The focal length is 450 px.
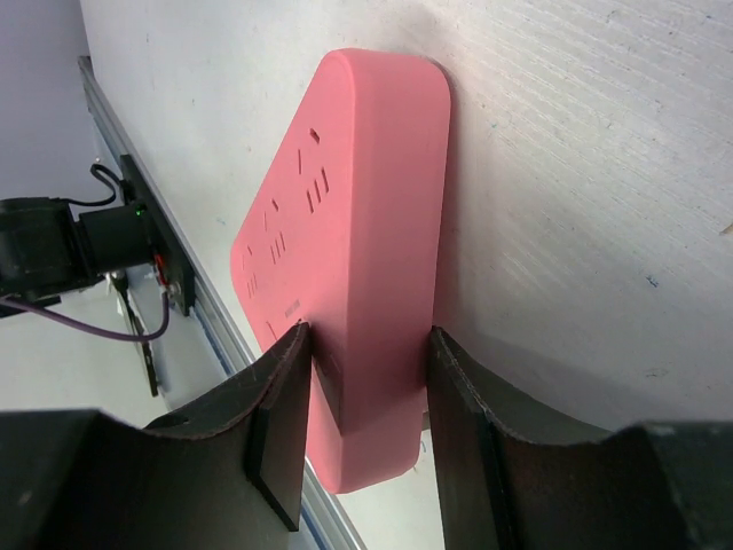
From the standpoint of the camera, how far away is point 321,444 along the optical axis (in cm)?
15.0

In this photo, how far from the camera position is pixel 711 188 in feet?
0.272

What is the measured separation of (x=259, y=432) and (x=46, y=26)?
684mm

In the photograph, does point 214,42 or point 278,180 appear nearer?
point 278,180

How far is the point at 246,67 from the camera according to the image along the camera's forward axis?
21.9 cm

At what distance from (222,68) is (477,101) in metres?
0.179

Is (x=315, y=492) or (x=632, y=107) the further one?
(x=315, y=492)

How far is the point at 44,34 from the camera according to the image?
54.1 cm

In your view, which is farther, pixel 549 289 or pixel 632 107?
pixel 549 289

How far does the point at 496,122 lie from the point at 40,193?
775 millimetres

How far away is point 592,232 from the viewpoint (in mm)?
104

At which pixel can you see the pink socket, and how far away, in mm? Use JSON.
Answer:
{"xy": [355, 241], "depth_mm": 115}

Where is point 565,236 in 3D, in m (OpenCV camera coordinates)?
(0.046, -0.011, 0.109)

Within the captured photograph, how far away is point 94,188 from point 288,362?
0.762 meters

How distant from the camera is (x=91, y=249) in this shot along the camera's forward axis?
0.418 metres

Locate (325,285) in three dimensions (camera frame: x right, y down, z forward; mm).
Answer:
(-14, 1, 130)

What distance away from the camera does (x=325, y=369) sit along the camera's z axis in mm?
138

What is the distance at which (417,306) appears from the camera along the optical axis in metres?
0.129
